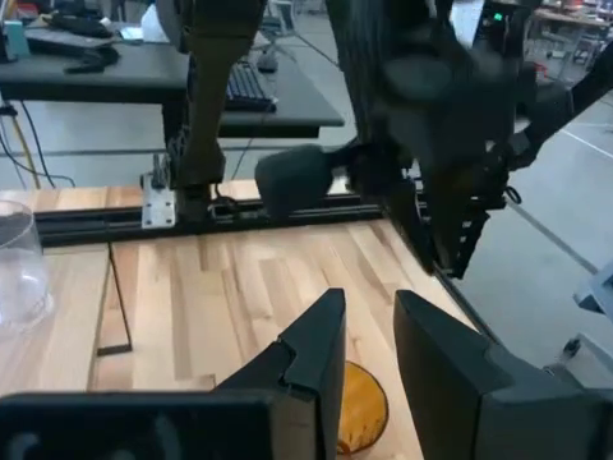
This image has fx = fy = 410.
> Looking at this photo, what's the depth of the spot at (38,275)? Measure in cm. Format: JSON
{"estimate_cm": 54.2}
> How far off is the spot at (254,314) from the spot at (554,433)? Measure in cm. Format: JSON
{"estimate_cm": 54.7}
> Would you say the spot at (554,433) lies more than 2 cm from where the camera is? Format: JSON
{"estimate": true}
